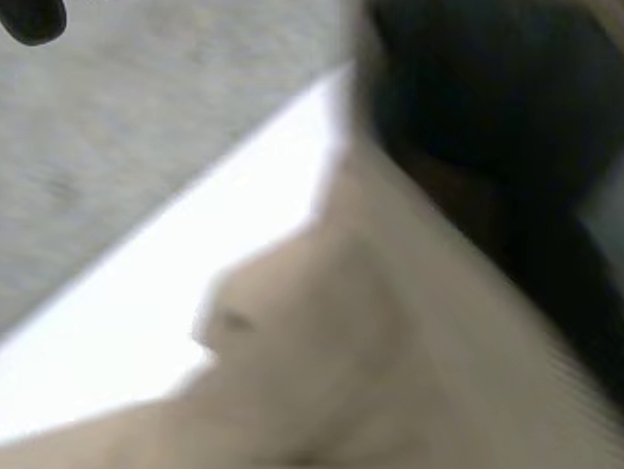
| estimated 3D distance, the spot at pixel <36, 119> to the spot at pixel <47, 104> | 1.7 cm |
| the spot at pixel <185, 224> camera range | 63.6 cm |
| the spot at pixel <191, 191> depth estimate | 72.5 cm |
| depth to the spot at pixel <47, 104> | 64.6 cm |
